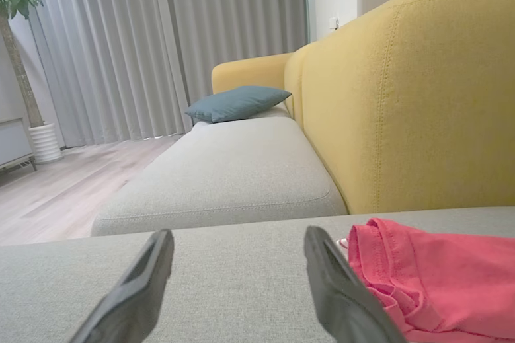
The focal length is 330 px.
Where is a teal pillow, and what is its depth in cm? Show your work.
Pixel: (235, 104)
Edge pixels: (192, 117), (283, 90)
Size in pixels = sqrt((283 - 192)^2 + (117 - 90)^2) = 95 px
Real size: about 52.2 cm
Depth = focal length * real size / size in pixels = 330 * 52.2 / 95 = 181.3 cm
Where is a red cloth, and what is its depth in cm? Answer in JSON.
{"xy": [473, 291], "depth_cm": 23.0}
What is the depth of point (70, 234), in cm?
150.4
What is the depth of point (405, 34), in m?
0.477
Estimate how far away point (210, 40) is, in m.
3.461
